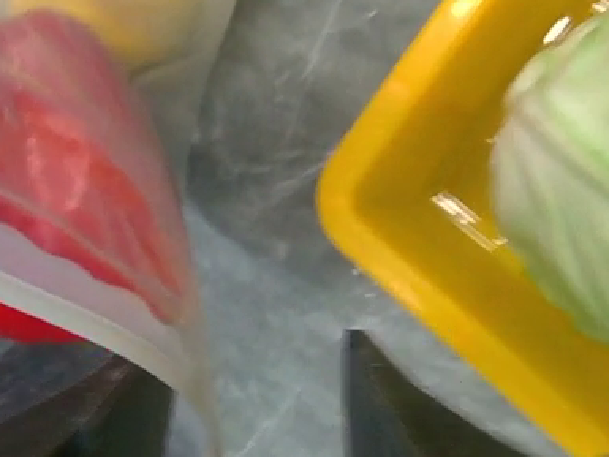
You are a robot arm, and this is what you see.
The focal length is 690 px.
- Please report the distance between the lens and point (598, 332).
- 7.0 inches.
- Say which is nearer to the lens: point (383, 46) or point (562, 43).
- Point (562, 43).
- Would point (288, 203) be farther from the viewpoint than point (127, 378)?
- Yes.
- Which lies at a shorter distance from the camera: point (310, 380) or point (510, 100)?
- Point (510, 100).
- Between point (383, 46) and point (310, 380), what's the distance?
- 5.5 inches.
